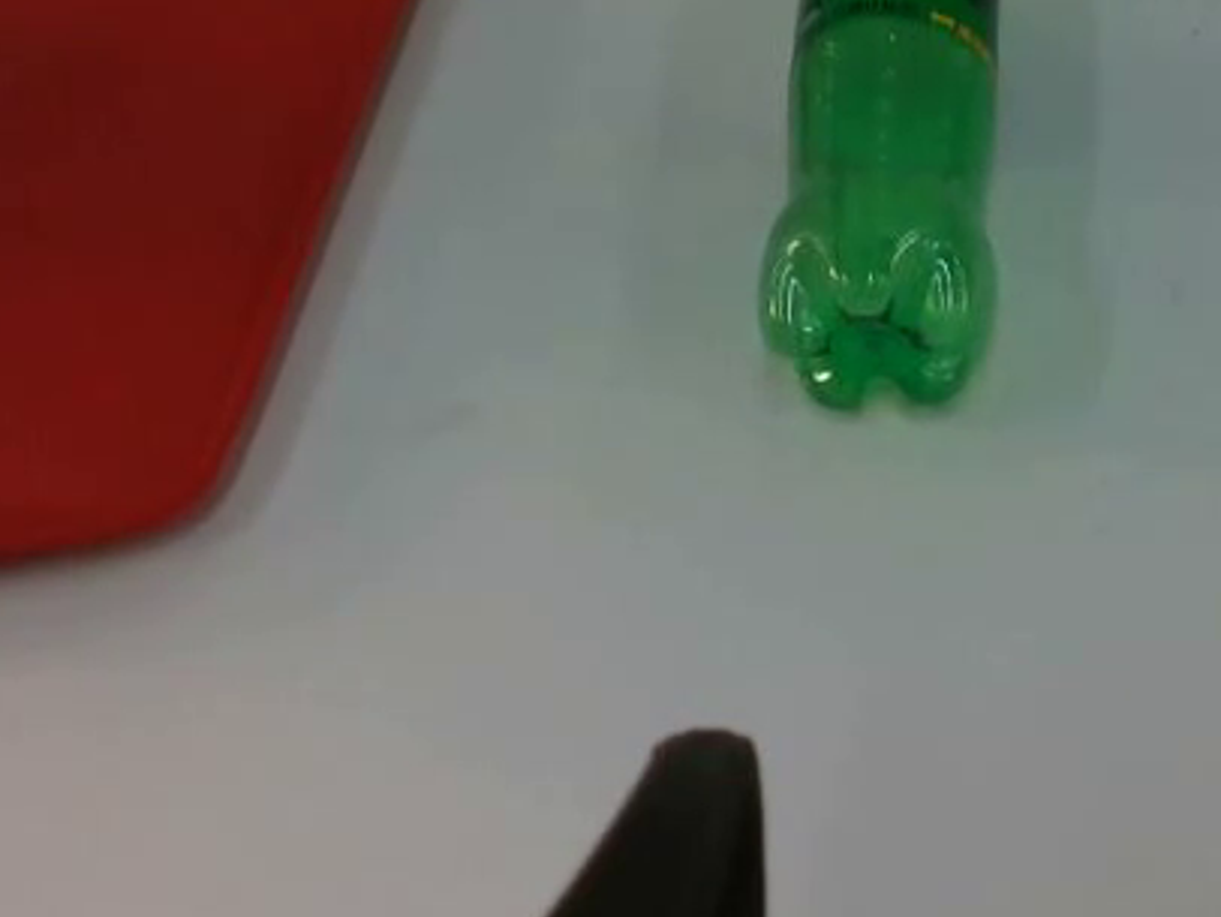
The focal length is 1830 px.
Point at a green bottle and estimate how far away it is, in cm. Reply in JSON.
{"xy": [879, 272], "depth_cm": 45.4}
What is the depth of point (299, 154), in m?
0.565
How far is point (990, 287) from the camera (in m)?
0.478
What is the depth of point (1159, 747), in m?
0.420
